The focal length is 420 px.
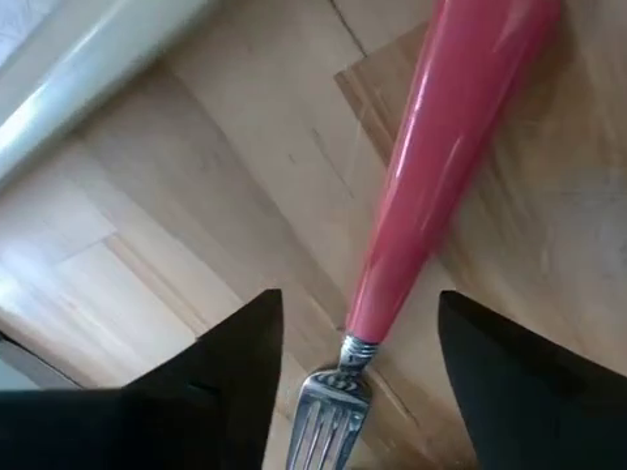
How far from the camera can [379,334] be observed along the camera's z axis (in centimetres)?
14.0

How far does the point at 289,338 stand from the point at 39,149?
10.6cm

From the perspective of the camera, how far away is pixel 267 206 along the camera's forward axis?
12.8 centimetres

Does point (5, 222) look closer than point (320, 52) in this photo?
No

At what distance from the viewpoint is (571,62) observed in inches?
3.59

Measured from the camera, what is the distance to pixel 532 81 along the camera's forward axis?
0.10 m

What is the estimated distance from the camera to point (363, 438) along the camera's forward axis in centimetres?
20.1

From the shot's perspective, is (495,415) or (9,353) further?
(9,353)

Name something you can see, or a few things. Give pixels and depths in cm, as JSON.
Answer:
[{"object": "pink-handled fork", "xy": [435, 170], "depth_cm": 10.0}]

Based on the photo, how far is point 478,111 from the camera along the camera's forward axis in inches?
3.55

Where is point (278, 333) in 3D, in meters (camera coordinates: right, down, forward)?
(-0.008, 0.022, 0.096)

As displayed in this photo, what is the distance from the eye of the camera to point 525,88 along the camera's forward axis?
96mm

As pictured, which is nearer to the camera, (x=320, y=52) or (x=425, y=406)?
(x=320, y=52)

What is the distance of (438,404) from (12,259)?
0.18m

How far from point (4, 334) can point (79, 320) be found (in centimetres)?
6.1

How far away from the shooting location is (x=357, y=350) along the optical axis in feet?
0.48

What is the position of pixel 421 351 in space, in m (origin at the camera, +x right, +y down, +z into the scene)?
(0.042, 0.045, 0.161)
